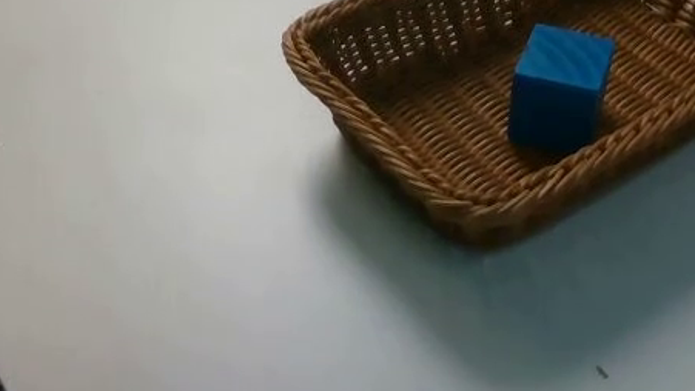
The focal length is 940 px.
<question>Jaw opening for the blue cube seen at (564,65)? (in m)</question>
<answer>roughly 0.050 meters</answer>
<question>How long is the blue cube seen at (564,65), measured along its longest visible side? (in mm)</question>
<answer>Best guess, 71 millimeters.</answer>
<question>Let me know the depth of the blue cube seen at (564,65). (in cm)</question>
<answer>It's about 53.7 centimeters away.</answer>
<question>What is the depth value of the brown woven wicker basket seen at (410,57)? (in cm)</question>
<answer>It's roughly 60.9 centimeters from the lens.</answer>
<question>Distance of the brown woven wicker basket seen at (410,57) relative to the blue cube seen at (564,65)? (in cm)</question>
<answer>Around 11.7 centimeters.</answer>
